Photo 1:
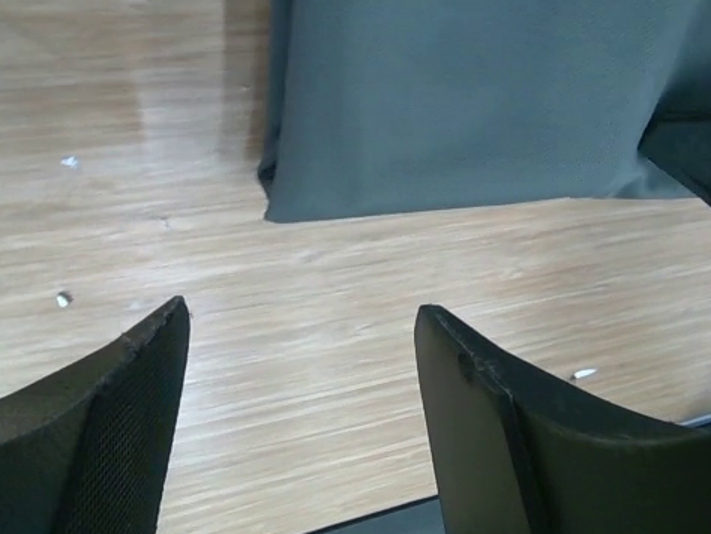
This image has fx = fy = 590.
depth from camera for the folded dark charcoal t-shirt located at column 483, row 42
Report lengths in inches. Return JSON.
{"value_in": 6.7}
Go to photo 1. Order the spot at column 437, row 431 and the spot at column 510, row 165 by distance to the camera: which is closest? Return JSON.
{"value": "spot at column 437, row 431"}
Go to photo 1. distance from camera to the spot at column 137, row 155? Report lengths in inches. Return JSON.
{"value_in": 7.0}
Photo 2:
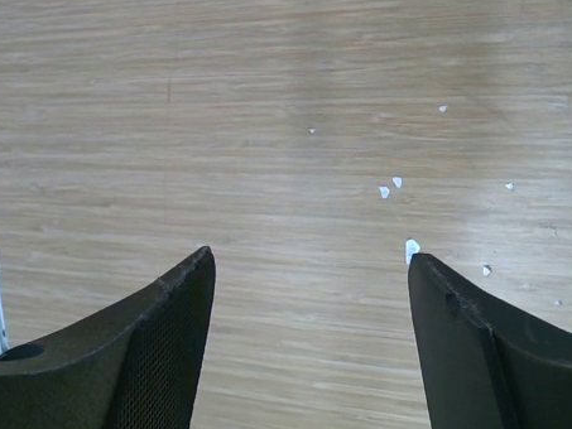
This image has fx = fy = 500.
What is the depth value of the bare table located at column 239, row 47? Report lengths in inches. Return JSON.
{"value_in": 12.5}
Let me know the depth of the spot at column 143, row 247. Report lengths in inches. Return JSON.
{"value_in": 14.9}
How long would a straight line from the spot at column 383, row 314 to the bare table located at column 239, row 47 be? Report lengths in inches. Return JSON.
{"value_in": 7.8}
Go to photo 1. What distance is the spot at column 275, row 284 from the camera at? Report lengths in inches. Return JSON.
{"value_in": 9.2}
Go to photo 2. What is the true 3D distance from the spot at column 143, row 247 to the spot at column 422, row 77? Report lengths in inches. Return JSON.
{"value_in": 9.2}
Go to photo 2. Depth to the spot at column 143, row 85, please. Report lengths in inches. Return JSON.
{"value_in": 13.7}
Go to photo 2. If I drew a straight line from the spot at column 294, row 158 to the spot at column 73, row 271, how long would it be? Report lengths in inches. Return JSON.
{"value_in": 8.3}
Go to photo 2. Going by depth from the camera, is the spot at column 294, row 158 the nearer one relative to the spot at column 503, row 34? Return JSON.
{"value": false}
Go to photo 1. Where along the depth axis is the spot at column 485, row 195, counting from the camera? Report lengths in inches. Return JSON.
{"value_in": 7.9}
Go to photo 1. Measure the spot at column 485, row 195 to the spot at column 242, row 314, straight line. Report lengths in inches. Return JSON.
{"value_in": 4.1}
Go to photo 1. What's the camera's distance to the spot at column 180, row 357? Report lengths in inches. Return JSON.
{"value_in": 5.4}
